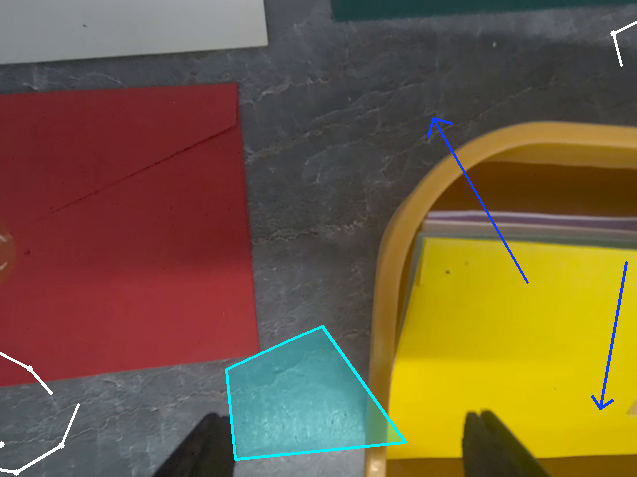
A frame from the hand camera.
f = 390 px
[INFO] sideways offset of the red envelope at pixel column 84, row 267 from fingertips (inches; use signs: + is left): +4
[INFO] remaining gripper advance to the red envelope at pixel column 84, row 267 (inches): 3
